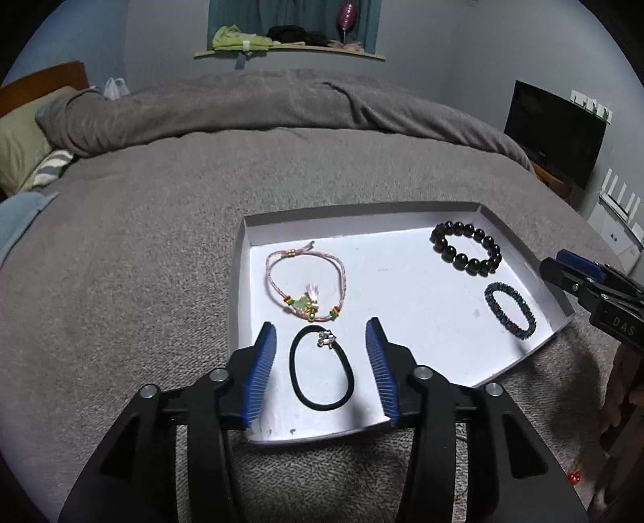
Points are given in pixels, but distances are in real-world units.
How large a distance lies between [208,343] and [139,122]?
717mm

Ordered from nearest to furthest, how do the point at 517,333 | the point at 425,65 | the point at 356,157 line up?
the point at 517,333 < the point at 356,157 < the point at 425,65

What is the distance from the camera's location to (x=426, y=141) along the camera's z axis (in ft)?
1.911

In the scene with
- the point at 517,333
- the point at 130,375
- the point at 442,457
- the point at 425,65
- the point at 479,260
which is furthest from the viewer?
the point at 425,65

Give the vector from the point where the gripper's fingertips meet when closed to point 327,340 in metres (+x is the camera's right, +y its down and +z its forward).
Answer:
(0.004, 0.018, 0.040)

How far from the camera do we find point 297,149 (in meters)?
0.443

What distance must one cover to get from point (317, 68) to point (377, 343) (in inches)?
89.49

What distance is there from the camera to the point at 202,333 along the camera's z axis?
166 millimetres

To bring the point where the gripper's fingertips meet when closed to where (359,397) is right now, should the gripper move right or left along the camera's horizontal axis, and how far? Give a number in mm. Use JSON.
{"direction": "right", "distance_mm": 24}

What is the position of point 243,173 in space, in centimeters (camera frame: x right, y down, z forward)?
(-12.2, -14.3, 35.5)

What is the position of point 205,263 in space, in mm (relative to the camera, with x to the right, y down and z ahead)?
(-111, -2, 216)

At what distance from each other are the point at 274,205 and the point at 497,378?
0.292 m

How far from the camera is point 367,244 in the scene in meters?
0.249

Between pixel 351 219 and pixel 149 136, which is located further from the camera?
pixel 149 136

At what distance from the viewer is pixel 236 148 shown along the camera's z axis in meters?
0.438

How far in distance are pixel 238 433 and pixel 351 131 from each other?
0.639 meters

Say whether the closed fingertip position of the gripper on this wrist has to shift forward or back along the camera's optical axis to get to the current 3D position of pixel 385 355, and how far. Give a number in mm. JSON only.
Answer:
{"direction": "back", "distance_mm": 40}

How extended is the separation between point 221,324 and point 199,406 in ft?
0.398

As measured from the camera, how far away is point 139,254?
0.217m

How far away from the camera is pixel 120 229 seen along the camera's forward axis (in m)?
0.244

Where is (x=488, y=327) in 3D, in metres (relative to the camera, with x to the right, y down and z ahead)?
(0.146, 0.054, 0.177)

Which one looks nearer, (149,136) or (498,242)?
(498,242)

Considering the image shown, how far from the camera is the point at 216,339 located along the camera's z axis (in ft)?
0.541

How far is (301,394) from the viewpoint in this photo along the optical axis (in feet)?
0.458

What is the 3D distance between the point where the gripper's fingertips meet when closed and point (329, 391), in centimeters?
4.7

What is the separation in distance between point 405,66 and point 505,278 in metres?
2.426
